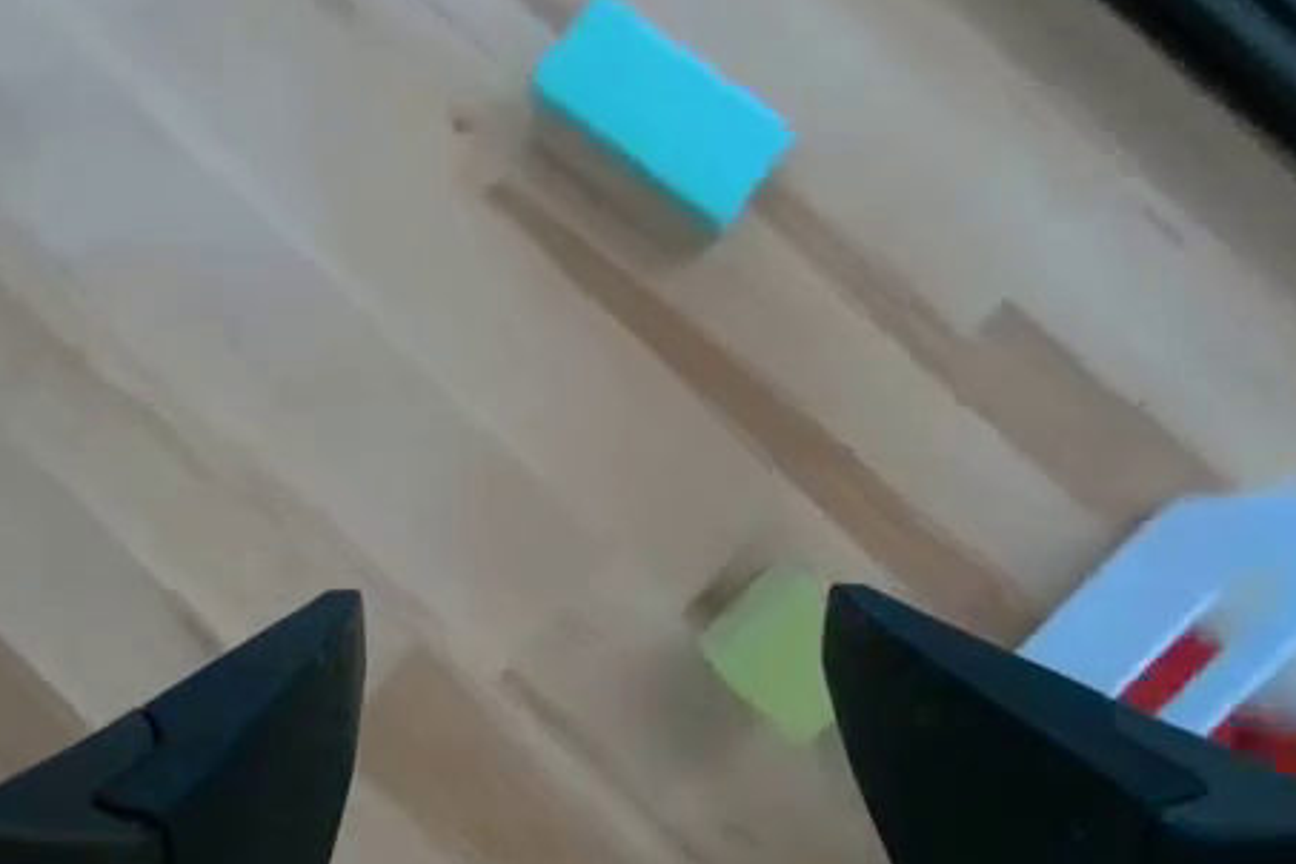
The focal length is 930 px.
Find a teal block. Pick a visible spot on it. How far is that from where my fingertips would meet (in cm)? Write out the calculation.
Where the fingertips would meet: at (606, 621), depth ≈ 10.9 cm
Teal block: at (662, 110), depth ≈ 22.6 cm
Forward = object depth − fingertip depth = 22.6 − 10.9 = 11.7 cm
Right of the fingertips ≈ 2.5 cm
Down from the fingertips ≈ -10.5 cm
Distance = √(forward² + right² + down²) = √(11.7² + 2.5² + (-10.5)²) = 15.9 cm
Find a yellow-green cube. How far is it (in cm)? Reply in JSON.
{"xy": [771, 645], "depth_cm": 21.2}
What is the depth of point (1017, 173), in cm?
23.4
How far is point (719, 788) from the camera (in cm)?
24.3
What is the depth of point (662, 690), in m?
0.244
